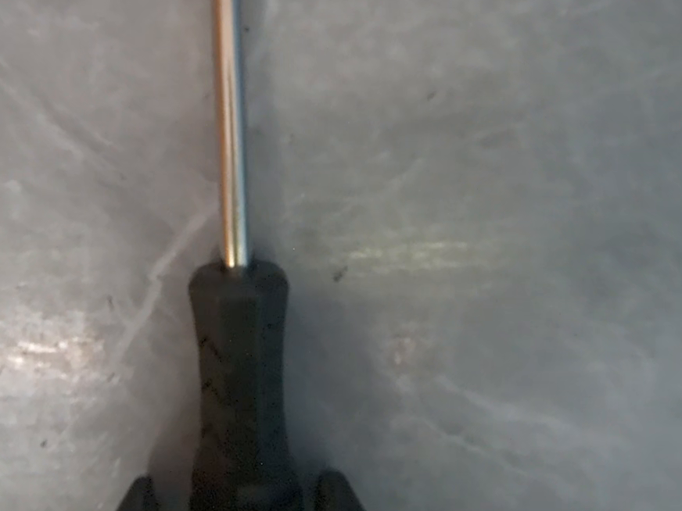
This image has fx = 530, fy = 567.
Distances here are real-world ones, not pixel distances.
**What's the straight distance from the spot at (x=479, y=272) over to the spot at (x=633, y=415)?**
roughly 3.9 cm

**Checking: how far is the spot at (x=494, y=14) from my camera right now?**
Maybe 8.7 cm.

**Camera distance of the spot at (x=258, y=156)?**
That's 8.6 cm.

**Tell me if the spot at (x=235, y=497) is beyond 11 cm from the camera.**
nope

